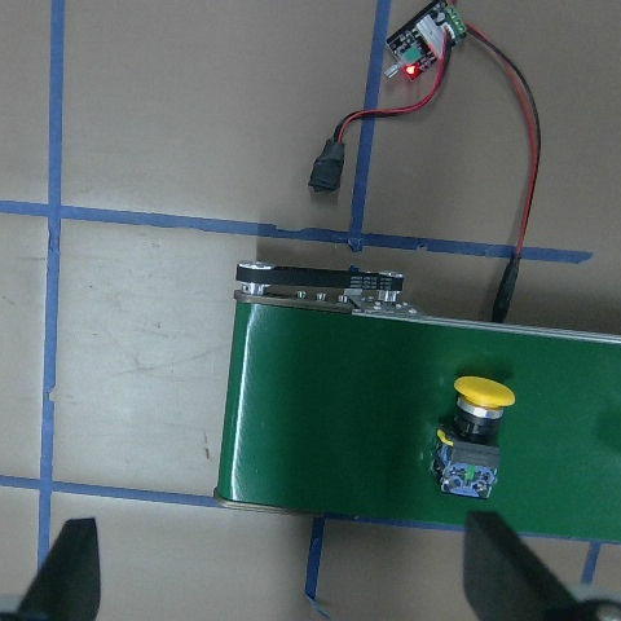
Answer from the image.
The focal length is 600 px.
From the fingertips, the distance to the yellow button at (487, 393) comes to 28.7 centimeters.
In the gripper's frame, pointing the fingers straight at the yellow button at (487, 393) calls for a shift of 15.7 centimeters right and 2.3 centimeters down.
